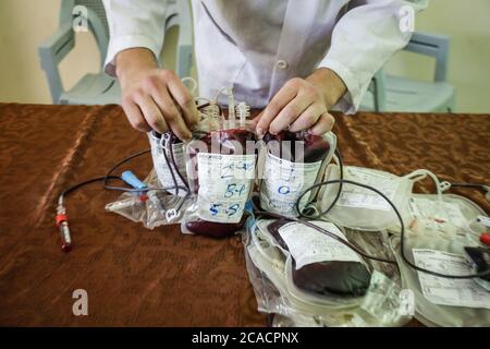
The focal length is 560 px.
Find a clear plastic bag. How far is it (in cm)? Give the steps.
Location: (318, 305)
Endpoints: (248, 268), (409, 316)
Size in the image = sqrt((409 - 248)^2 + (316 - 268)^2) = 168 px
True size ≈ 20.8 cm
Distance = focal length * true size / size in the image = 560 * 20.8 / 168 = 69.3 cm
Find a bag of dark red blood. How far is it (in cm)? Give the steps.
Location: (220, 178)
Endpoints: (210, 236), (229, 121)
Size in the image = sqrt((229 - 210)^2 + (236 - 121)^2) = 117 px
True size ≈ 15.7 cm
Distance = focal length * true size / size in the image = 560 * 15.7 / 117 = 75.1 cm
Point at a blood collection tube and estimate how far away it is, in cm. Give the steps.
Location: (63, 229)
Endpoints: (60, 206), (68, 251)
Size in the image = sqrt((68 - 60)^2 + (251 - 206)^2) = 46 px
True size ≈ 6.5 cm
Distance = focal length * true size / size in the image = 560 * 6.5 / 46 = 79.1 cm
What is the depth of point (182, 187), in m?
0.83
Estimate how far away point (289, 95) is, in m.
0.76
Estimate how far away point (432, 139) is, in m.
1.07
